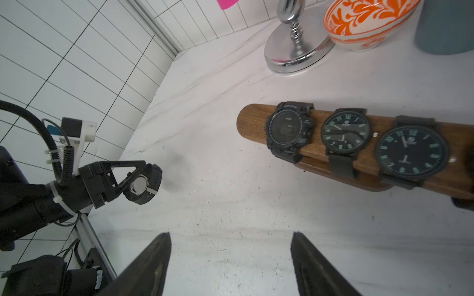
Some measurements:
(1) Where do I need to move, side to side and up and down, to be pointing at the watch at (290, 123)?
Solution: Right 66 mm / up 27 mm.
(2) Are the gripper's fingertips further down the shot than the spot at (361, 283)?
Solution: No.
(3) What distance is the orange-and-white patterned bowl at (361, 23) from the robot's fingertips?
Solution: 381 mm.
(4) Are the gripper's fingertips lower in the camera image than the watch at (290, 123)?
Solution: Yes.
